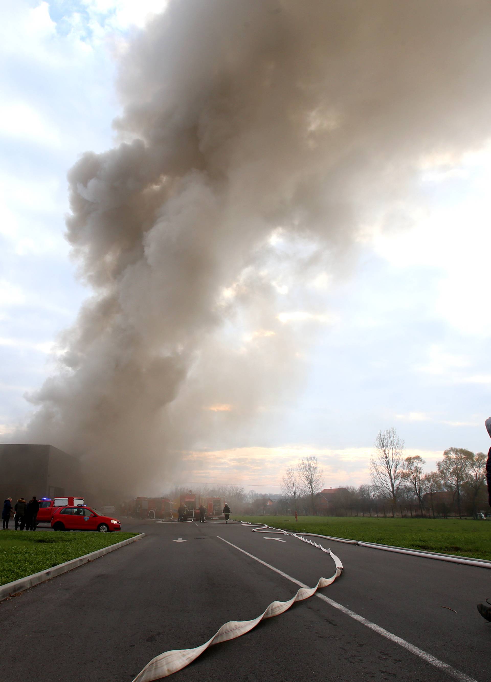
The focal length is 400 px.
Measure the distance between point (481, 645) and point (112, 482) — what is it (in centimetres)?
5340

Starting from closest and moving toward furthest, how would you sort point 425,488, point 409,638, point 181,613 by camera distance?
1. point 409,638
2. point 181,613
3. point 425,488

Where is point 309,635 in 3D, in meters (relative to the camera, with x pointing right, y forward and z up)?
(0.62, 3.85, -2.86)

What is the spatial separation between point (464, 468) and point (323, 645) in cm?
6224

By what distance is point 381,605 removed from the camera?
496cm

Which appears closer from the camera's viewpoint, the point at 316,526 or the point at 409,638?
the point at 409,638

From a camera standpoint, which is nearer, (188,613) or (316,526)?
(188,613)

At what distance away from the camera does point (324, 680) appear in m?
2.91

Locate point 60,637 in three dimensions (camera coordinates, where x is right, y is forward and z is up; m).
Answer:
(-1.81, 3.89, -2.91)

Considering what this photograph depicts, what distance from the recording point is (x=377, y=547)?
1202 cm

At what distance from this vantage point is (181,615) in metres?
4.57

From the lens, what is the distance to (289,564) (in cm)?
829

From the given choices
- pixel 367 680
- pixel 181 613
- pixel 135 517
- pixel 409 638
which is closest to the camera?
pixel 367 680

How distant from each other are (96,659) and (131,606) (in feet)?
6.00

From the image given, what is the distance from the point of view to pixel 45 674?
3.05m

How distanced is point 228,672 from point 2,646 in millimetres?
2197

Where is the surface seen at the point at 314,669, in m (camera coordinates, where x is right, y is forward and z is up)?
(0.54, 3.11, -2.58)

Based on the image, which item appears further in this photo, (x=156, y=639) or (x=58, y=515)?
(x=58, y=515)

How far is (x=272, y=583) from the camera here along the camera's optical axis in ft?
20.6

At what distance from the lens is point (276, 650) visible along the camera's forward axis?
3.47 metres

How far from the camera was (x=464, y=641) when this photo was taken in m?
3.69

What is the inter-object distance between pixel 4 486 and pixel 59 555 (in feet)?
114

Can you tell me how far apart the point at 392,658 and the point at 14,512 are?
32.5 meters
